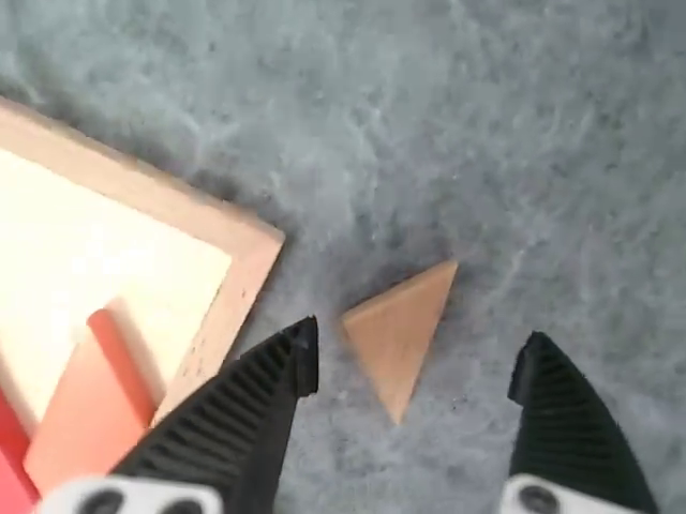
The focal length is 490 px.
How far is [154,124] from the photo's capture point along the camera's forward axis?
4.81 inches

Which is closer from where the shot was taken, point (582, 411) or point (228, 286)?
point (582, 411)

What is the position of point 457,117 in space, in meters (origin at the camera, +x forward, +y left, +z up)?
(0.122, -0.030, 0.034)

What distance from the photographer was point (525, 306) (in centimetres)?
13.4

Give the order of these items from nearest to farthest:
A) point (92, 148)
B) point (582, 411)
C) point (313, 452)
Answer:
point (582, 411) < point (92, 148) < point (313, 452)

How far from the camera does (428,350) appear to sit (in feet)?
0.451

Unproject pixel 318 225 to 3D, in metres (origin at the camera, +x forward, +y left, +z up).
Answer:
(0.128, 0.005, 0.007)

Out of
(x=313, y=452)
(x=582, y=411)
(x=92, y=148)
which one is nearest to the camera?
(x=582, y=411)

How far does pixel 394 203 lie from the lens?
0.127m

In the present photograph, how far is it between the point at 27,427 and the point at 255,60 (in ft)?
0.389

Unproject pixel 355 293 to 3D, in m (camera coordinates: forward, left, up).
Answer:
(0.133, -0.005, -0.012)

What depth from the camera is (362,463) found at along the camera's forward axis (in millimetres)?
147

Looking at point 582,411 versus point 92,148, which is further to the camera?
point 92,148

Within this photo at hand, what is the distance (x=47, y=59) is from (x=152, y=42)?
26 mm

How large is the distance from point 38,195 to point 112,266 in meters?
0.025

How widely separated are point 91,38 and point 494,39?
97 mm

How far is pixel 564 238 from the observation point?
0.424ft

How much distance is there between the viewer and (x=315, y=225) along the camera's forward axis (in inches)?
5.06

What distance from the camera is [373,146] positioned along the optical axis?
12.3 centimetres

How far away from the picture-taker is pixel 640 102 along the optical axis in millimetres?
121

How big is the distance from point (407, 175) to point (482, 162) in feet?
0.063

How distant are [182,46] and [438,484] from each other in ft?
0.466

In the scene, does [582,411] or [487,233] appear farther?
[487,233]
